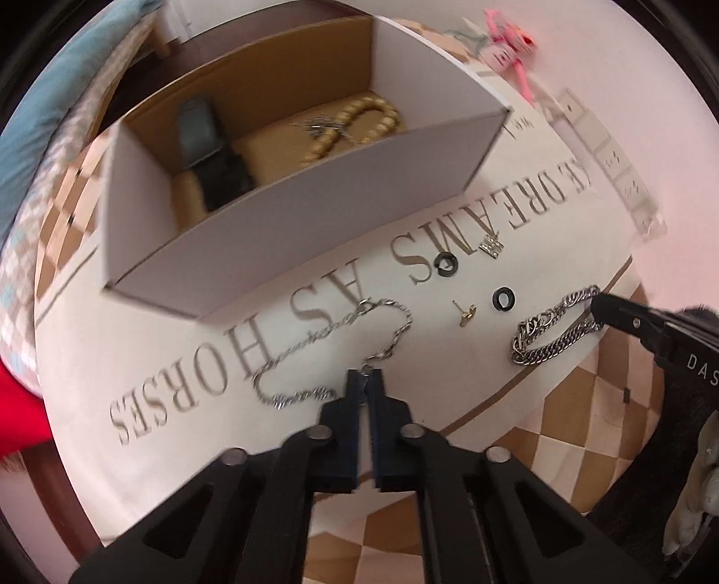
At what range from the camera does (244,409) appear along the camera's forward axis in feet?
0.43

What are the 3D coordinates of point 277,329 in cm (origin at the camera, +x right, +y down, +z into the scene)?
(-4.4, 1.3, 14.1)

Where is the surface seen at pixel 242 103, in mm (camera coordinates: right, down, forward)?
(-82, -139, 139)

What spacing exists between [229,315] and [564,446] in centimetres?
22.8

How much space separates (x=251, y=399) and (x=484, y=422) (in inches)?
5.03

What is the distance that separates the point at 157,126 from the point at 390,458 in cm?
21.9

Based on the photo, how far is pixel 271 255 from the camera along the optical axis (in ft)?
0.40

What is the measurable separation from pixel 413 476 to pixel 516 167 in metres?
0.21

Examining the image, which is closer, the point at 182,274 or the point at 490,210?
the point at 182,274

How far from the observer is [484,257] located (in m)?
0.15

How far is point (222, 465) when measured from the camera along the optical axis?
60 mm

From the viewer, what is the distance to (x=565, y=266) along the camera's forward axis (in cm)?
15.1

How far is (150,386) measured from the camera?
0.13 m

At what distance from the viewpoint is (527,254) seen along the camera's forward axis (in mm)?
152

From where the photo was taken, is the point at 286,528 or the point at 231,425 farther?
the point at 231,425

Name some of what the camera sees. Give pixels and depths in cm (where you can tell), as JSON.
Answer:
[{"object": "black watch", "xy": [210, 148]}, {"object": "open white box", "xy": [269, 233]}, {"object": "thin silver chain", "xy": [315, 341]}, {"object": "lettered white cloth", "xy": [449, 359], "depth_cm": 14.0}, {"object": "gold stud earring", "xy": [469, 313], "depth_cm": 14.4}, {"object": "sparkly earring", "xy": [492, 245], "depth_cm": 15.3}]

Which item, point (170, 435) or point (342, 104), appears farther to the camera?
point (342, 104)

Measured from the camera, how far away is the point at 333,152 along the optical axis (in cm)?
16.0
